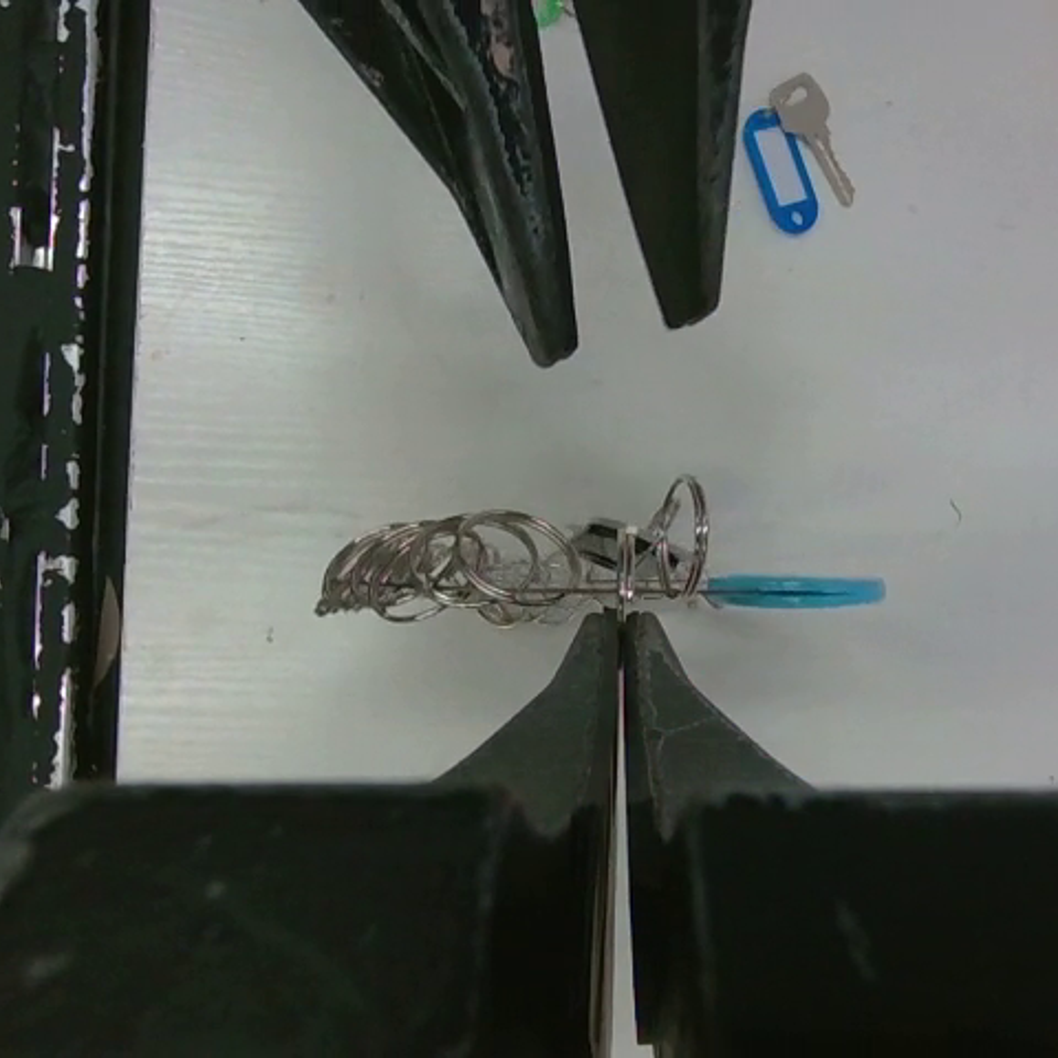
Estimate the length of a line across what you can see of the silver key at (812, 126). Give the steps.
Actual size ≈ 5.1 cm
Opposite edges: (787, 80), (852, 198)
Size in pixels = √((852 - 787)² + (198 - 80)²) = 135 px
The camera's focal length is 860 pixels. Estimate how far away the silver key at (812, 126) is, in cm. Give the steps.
Depth = focal length × actual size / size in pixels = 860 × 5.1 / 135 = 32.5 cm
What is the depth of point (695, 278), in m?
0.118
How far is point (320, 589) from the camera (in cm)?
28.3
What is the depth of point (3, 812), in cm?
25.9
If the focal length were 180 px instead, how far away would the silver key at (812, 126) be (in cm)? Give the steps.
Depth = focal length × actual size / size in pixels = 180 × 5.1 / 135 = 6.8 cm
